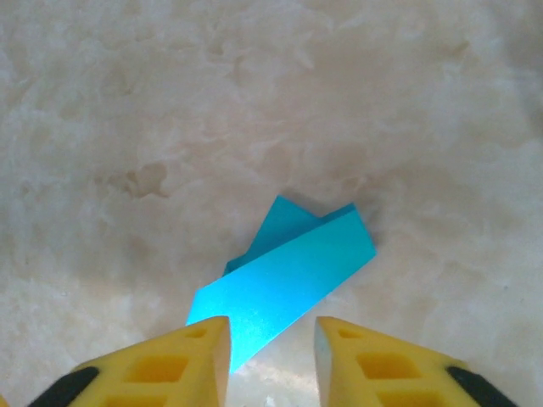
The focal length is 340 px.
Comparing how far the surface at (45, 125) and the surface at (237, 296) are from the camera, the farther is the surface at (45, 125).
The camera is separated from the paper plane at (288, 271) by 7.0 inches.
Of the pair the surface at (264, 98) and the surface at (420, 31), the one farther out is the surface at (264, 98).
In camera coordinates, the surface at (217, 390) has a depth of 2.9 inches.
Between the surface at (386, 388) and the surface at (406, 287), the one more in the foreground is the surface at (386, 388).
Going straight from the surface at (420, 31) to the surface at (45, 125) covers 12.6 inches.
